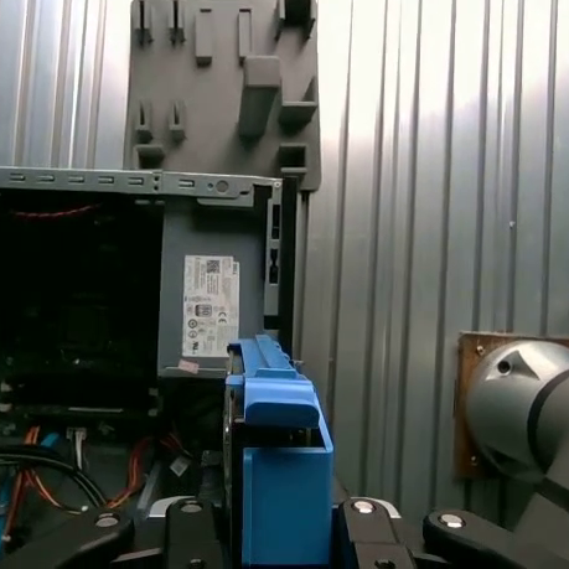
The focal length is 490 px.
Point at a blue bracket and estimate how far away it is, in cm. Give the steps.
Location: (286, 481)
Opposite edges: (243, 454), (332, 446)
Span in pixels = √((332 - 243)² + (454 - 446)²) = 89 px
Physical span ≈ 2.1 cm
Distance from the camera = focal length × physical span / span in pixels = 490 × 2.1 / 89 = 11.6 cm
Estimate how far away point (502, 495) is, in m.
0.538
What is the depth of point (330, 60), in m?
0.551
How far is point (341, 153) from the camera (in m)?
0.547
